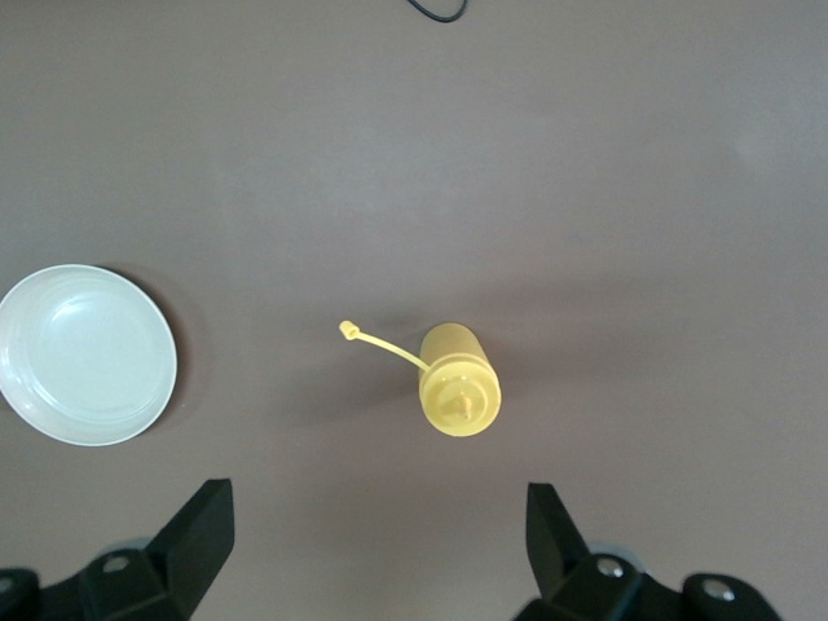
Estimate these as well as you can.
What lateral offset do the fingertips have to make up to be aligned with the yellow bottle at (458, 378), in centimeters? 4.5cm right
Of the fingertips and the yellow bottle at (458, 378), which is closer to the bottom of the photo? the fingertips
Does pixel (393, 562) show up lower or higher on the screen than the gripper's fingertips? lower
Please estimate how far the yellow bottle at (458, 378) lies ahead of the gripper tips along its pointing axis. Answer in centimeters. 21.9cm
